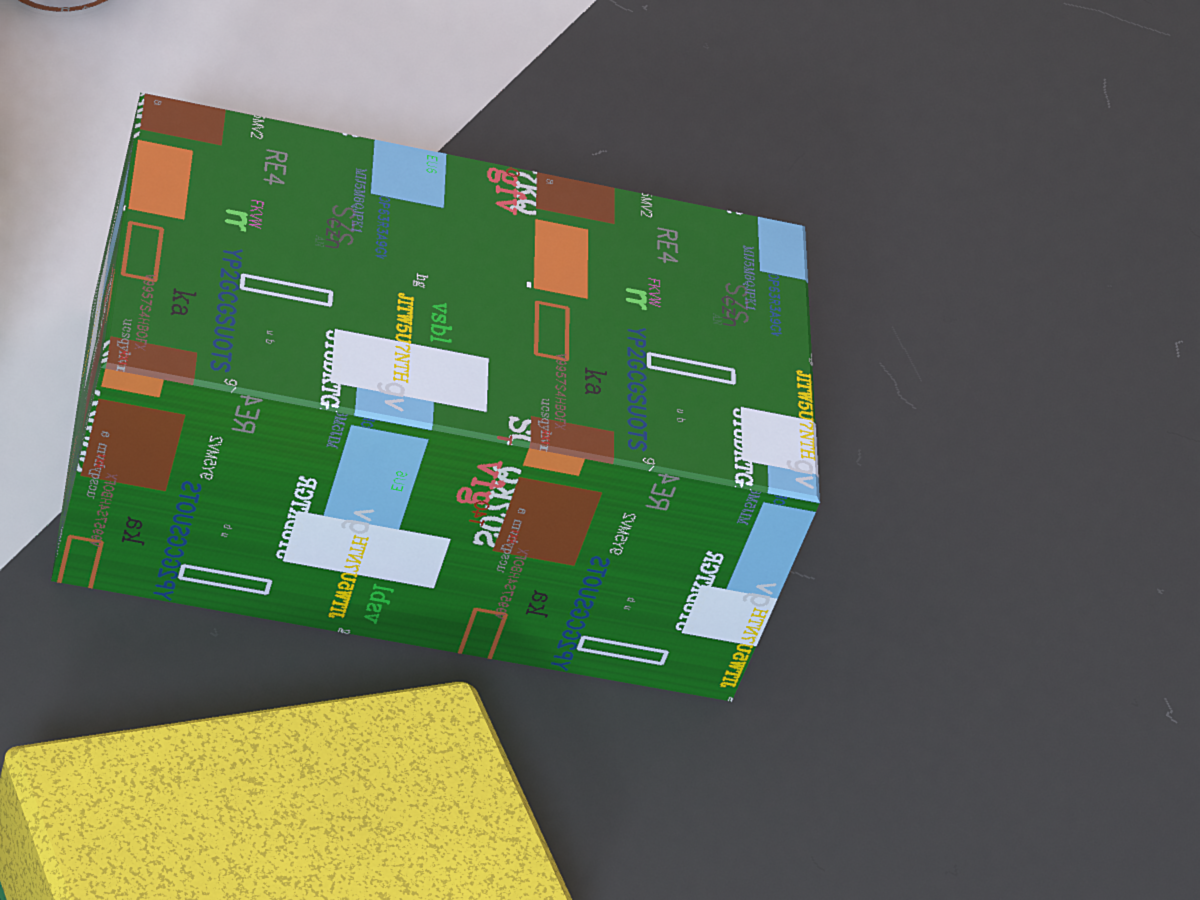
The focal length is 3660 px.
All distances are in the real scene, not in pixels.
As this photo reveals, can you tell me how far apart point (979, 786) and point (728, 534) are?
8.0 cm

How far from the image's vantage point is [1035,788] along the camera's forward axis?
0.720 m

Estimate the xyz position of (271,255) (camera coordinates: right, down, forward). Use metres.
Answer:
(-0.061, -0.036, 0.680)

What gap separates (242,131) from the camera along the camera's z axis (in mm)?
702

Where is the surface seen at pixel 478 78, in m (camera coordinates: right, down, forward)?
(-0.027, -0.084, 0.826)

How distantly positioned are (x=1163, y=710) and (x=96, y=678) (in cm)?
21.8

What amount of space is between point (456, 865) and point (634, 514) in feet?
0.272

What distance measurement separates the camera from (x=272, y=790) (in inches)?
24.72

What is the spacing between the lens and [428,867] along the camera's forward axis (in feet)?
2.051

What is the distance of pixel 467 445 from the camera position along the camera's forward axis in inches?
26.11

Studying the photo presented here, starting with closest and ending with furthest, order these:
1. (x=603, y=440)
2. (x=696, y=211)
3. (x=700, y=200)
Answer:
(x=603, y=440) → (x=696, y=211) → (x=700, y=200)

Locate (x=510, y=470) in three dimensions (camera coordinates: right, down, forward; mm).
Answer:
(-16, 4, 668)

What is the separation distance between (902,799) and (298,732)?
133mm

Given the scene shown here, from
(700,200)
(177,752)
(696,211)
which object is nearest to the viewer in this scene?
(177,752)

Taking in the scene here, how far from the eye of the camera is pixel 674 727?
2.317ft

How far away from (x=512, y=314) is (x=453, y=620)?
6.0 cm

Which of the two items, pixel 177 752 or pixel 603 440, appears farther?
pixel 603 440

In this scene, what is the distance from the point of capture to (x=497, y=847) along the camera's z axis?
63.2 centimetres

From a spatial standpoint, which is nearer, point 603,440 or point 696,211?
point 603,440

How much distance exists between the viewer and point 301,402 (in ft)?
2.152

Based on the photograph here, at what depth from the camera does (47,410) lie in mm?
721

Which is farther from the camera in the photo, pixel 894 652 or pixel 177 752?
pixel 894 652

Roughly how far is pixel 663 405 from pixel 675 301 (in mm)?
29
